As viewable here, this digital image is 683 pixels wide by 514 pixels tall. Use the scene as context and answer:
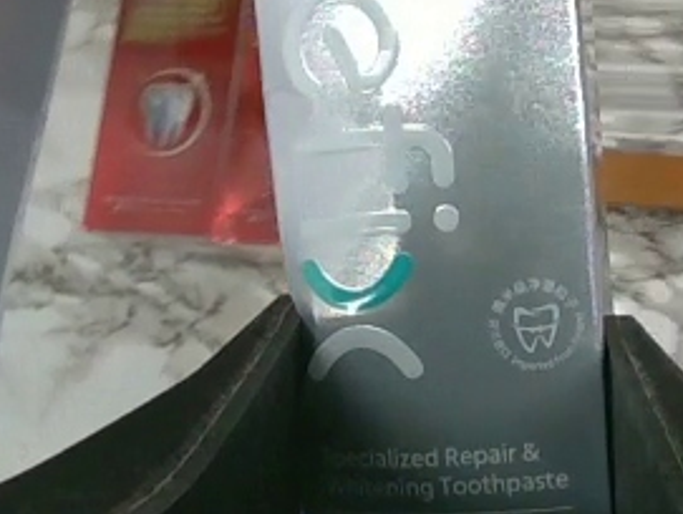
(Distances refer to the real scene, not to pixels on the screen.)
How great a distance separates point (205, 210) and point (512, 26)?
0.268m

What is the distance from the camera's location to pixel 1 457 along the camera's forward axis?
1.557ft

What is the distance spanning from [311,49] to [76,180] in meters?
0.371

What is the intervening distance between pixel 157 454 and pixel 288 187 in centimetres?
4.6

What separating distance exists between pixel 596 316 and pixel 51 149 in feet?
1.331

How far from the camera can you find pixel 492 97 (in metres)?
0.123

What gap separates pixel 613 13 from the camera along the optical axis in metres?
0.396

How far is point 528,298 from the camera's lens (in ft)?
0.404

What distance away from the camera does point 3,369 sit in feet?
1.577

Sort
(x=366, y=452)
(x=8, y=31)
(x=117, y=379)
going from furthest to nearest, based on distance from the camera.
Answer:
(x=8, y=31) > (x=117, y=379) > (x=366, y=452)

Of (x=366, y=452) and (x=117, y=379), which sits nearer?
(x=366, y=452)

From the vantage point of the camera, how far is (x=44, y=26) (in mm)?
530

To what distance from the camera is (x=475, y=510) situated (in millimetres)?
127

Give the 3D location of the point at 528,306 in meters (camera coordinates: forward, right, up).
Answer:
(0.123, 0.024, -0.006)

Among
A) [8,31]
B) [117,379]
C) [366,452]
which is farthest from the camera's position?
[8,31]

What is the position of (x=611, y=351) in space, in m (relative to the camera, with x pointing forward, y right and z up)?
(0.123, 0.034, -0.012)

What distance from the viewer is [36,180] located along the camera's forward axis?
488mm

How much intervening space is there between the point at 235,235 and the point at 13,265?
15.9 cm

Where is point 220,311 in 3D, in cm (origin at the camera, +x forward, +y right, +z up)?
(44.5, -5.1, -2.3)

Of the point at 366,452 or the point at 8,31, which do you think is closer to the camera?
the point at 366,452

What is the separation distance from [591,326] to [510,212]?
0.018 m

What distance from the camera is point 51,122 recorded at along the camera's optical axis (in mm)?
490
